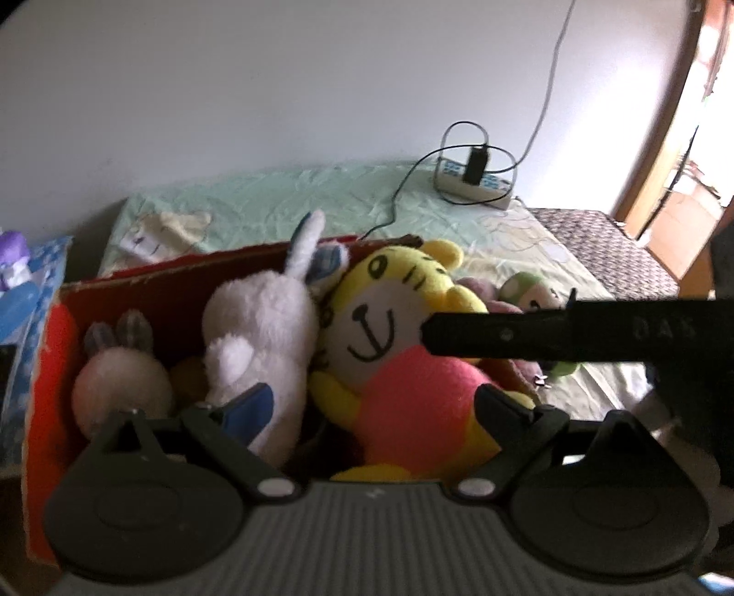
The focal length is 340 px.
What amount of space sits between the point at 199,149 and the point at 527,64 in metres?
0.724

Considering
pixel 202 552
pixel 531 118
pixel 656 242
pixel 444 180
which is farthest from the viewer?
pixel 656 242

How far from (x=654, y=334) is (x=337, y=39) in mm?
610

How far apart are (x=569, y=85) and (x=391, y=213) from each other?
26.43 inches

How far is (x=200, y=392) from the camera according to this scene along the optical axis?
0.710 feet

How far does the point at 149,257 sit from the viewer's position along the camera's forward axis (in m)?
0.376

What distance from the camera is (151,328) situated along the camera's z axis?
21.4 centimetres

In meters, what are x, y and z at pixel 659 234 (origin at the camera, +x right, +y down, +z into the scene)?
(2.115, -0.526, 1.877)

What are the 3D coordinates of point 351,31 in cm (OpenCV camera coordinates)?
(-4.6, -46.5, 44.3)

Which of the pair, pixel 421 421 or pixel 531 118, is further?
pixel 531 118

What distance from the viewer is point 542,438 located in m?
0.075

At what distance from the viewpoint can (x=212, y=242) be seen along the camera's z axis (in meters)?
0.420

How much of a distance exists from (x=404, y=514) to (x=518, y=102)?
876 millimetres

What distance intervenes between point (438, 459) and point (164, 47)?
0.625 meters

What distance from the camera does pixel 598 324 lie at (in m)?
0.087

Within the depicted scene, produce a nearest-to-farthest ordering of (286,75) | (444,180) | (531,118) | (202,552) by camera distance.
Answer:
(202,552) → (286,75) → (444,180) → (531,118)

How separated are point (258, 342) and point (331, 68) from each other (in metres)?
0.530

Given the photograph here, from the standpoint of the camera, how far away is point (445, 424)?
171mm

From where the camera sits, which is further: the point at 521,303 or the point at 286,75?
the point at 286,75

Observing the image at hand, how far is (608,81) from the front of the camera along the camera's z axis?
2.240 ft

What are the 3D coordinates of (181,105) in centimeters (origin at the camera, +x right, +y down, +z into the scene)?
(-32.2, -32.8, 42.1)

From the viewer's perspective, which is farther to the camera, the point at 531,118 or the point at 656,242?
the point at 656,242

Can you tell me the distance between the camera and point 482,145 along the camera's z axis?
1.847ft
